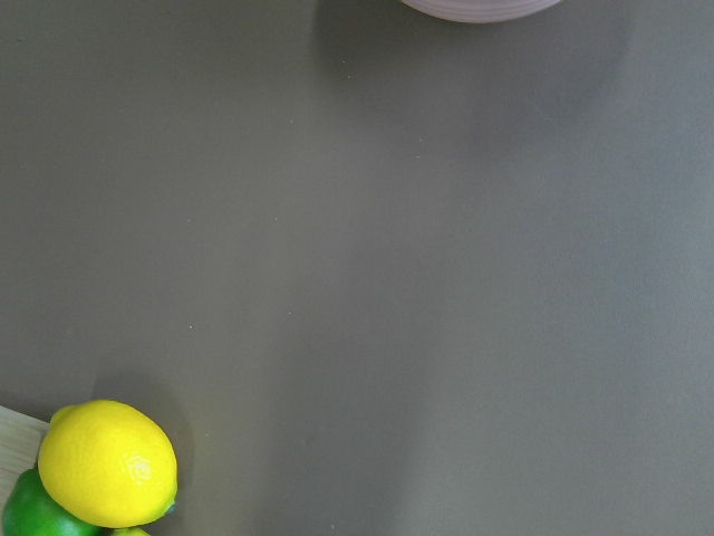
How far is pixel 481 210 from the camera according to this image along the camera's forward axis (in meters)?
0.332

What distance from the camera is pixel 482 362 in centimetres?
32.5

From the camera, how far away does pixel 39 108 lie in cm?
39.6

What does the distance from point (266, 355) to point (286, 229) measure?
8.7 cm

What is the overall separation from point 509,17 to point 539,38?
6.7 centimetres

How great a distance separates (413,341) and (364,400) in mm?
50

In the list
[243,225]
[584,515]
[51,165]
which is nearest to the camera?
[584,515]

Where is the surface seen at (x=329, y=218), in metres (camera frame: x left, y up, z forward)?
(0.019, 0.032, 0.349)

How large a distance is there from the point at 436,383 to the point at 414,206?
0.379ft

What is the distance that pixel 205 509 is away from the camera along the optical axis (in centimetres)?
35.0

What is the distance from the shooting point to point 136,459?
1.015ft

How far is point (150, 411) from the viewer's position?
0.362m

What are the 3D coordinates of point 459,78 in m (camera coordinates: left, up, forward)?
(-0.066, 0.124, 0.341)

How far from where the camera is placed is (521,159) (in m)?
0.330

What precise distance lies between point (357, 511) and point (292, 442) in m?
0.060

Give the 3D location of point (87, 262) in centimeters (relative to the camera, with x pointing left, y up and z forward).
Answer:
(19.9, 0.2, 37.9)

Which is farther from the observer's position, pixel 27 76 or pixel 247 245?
pixel 27 76

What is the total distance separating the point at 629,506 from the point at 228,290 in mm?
285

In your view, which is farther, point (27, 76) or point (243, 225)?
point (27, 76)

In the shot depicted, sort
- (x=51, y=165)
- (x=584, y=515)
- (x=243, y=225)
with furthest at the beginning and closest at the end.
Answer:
(x=51, y=165), (x=243, y=225), (x=584, y=515)

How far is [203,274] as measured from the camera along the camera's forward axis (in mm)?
362

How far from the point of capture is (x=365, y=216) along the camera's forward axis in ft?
1.131

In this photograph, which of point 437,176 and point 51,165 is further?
point 51,165
